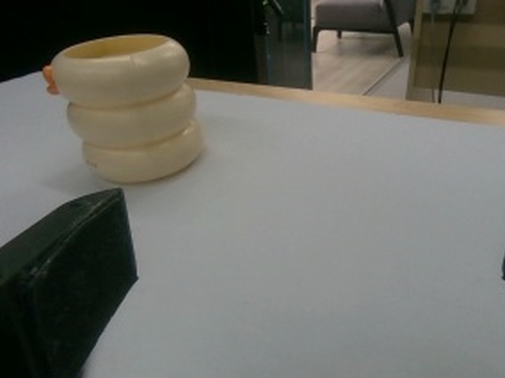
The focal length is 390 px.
How much is the width of the cream holder at 118,75 in inches? Return JSON.
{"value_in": 4.0}
Please report the distance between the lens and the cream holder at 118,75. Measure in inches. Return JSON.
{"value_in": 10.6}
